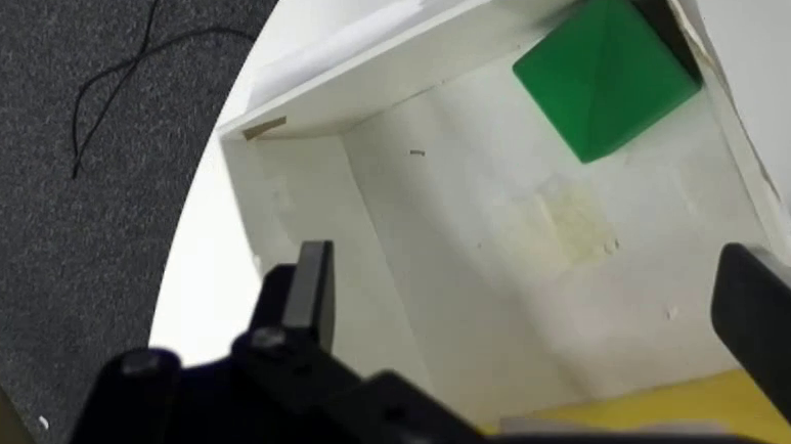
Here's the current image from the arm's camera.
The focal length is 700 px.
what move in the camera's directions, left/right, up/down and forward/back, gets the box at <528, 259> to where the green block at <605, 80> is? Answer in centimeters.
right: 1.4, then up: 7.6, then back: 7.2
Does the green block at <605, 80> measure under 2 cm across? True or false?
False
